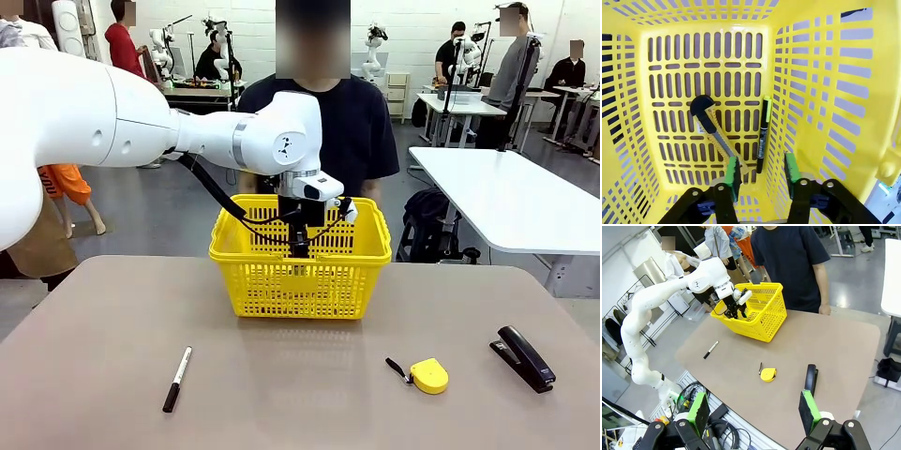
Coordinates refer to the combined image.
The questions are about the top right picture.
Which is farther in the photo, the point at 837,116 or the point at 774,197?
the point at 774,197

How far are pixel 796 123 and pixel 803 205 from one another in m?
0.10

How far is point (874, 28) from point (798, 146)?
5.07 inches

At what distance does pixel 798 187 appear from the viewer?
0.09 metres

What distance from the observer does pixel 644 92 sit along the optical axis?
214 millimetres

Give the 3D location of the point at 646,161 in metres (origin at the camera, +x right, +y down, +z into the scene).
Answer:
(-0.164, 0.076, 0.227)

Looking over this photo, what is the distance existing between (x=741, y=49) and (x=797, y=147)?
14.1 cm

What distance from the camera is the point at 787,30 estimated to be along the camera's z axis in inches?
6.55

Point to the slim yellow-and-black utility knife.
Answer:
(714,133)

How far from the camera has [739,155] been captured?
0.26 meters

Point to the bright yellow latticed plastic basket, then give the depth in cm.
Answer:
(826, 93), 11.7 cm

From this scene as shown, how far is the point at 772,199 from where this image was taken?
9.66 inches

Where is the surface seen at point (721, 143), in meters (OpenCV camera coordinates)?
(-0.042, 0.045, 0.245)

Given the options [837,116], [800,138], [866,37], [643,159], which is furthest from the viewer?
[643,159]

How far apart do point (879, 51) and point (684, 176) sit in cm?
31.1

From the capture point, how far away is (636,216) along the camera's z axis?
0.18 meters

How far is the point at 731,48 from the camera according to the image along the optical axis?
0.21 meters

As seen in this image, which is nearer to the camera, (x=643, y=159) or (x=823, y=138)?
(x=823, y=138)

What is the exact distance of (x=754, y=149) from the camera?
26.4cm
